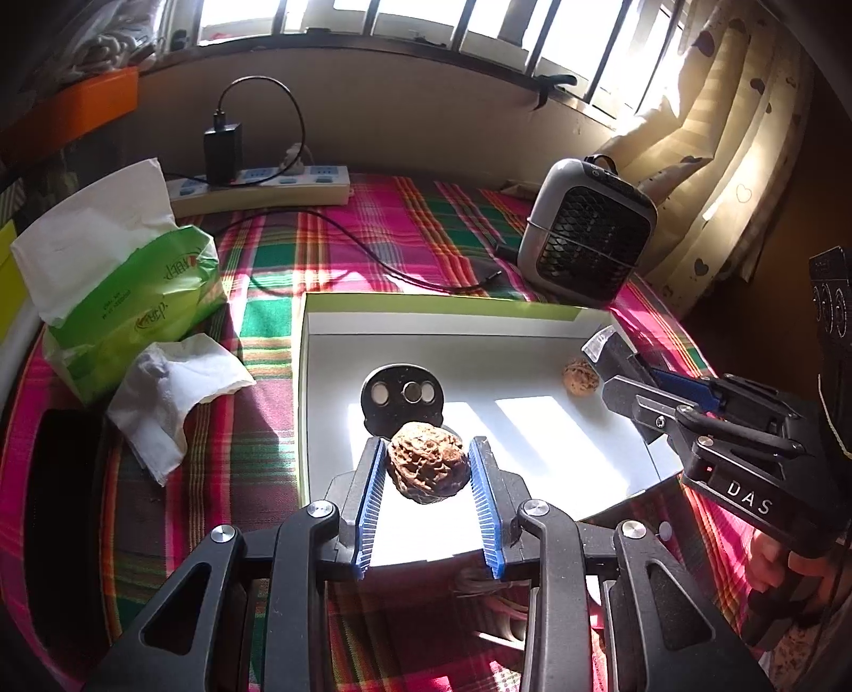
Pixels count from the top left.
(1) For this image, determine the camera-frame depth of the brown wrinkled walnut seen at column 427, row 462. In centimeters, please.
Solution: 10.6
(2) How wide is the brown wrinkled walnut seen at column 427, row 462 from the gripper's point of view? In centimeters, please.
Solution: 2.7
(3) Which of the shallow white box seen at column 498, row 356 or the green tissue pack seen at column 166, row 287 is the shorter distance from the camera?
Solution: green tissue pack
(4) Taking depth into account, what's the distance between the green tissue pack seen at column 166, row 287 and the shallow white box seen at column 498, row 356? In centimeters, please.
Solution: 22.8
